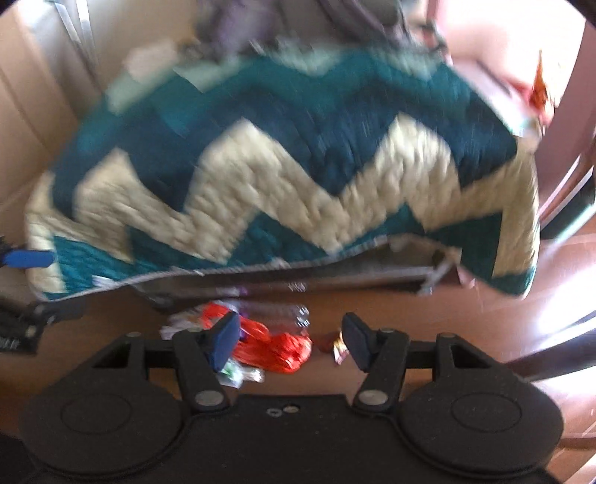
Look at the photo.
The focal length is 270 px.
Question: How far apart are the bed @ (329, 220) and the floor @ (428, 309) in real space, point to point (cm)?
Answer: 36.5 centimetres

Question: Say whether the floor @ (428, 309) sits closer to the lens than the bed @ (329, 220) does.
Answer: nope

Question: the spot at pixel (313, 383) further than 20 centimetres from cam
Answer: yep

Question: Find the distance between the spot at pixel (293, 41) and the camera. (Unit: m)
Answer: 0.330 metres

